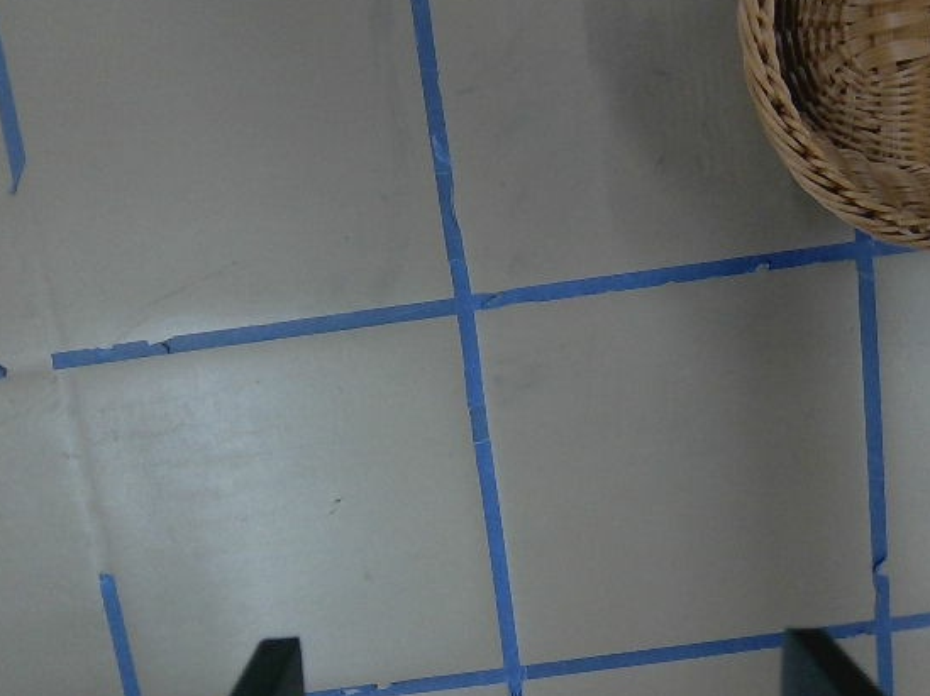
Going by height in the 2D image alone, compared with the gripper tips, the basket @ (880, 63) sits higher.
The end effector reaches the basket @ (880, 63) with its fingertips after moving 20.5 cm right, 19.3 cm up and 29.1 cm forward.
